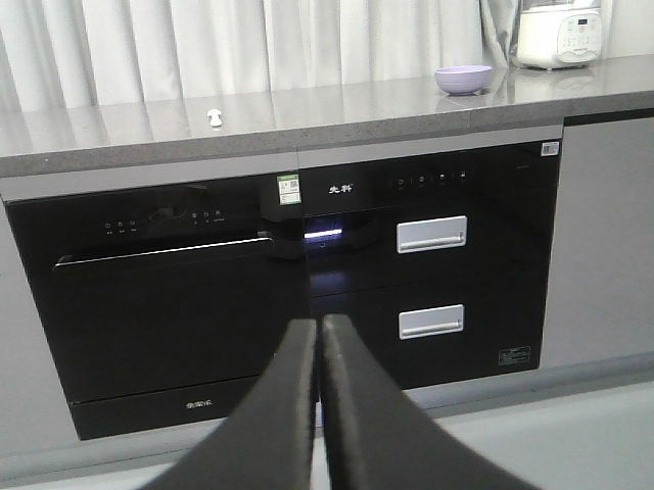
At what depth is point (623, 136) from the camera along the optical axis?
1.133m

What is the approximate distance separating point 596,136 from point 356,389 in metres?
1.225

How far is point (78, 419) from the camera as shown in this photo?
1.209 m

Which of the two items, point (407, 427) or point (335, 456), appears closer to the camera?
point (407, 427)

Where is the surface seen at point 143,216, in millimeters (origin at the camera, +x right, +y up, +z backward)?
(-354, 16, -1056)

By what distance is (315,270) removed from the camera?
45.68 inches

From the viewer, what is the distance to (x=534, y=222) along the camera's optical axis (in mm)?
1194

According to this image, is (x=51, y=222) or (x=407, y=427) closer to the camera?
(x=407, y=427)

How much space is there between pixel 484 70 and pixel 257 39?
28.13 inches

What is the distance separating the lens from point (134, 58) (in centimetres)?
153.6

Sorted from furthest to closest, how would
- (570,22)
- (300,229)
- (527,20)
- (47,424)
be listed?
(527,20) > (570,22) > (47,424) > (300,229)

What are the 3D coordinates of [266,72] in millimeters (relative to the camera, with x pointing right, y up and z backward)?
(-153, 475, -1594)

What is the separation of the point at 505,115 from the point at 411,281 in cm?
42.3

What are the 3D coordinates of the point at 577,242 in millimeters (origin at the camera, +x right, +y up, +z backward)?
(626, -42, -1223)

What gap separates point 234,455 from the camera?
0.066 meters

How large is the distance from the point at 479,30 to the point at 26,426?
166.5 cm

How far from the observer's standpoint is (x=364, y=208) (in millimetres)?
1121

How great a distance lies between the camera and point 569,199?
118.0cm

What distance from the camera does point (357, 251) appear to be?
1.159 meters

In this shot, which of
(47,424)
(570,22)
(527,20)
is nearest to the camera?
(47,424)

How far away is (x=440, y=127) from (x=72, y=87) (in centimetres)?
113.0

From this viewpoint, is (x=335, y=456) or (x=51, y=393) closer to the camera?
(x=335, y=456)

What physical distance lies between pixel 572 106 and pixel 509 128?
0.448 feet
